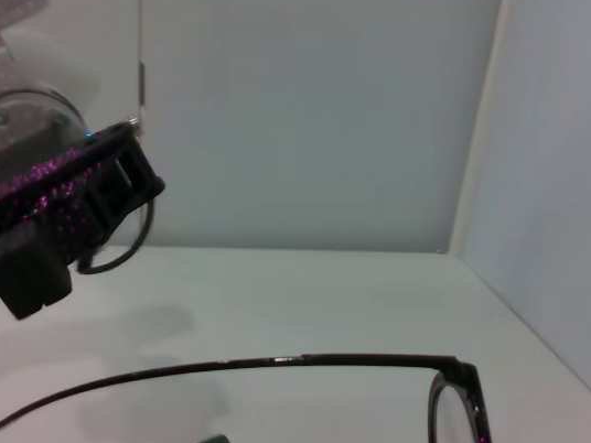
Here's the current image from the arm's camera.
depth of the spot at pixel (312, 369) (m): 0.598
the spot at pixel (448, 65) distance from viewpoint (m): 0.790
estimated depth of the spot at pixel (568, 350) (m): 0.655
the spot at pixel (448, 65) to the spot at pixel (312, 369) straight line (m): 0.405
